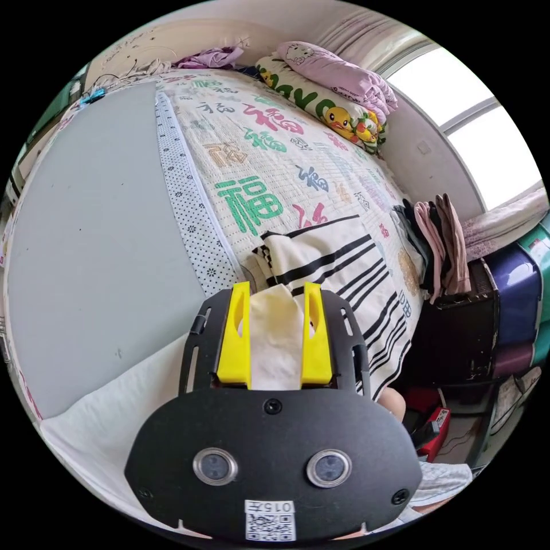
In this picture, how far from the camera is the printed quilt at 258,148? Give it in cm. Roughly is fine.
29 cm
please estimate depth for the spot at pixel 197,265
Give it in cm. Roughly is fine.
18 cm
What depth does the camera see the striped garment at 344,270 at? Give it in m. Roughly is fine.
0.26 m
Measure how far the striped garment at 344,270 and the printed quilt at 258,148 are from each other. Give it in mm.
323 mm
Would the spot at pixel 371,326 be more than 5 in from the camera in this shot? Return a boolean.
true
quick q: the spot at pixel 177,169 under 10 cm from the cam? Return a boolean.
false
